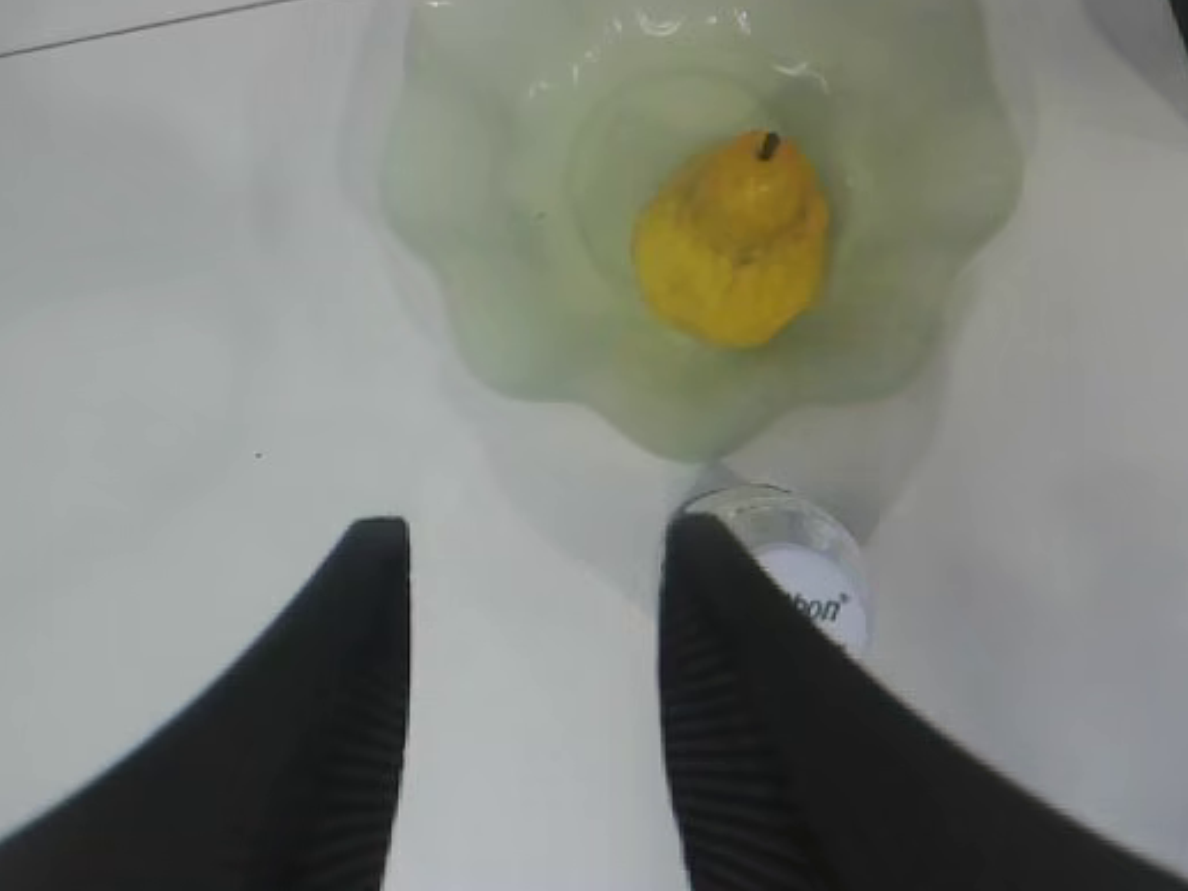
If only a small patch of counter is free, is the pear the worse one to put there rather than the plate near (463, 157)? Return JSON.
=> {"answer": "no"}
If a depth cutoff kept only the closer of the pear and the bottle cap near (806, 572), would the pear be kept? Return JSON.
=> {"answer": "no"}
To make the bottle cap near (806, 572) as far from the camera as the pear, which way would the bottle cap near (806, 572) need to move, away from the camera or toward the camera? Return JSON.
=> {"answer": "away from the camera"}
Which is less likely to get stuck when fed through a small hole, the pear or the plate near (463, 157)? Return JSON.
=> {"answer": "the pear"}
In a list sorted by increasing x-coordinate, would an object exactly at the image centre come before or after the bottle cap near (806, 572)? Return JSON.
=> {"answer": "before"}
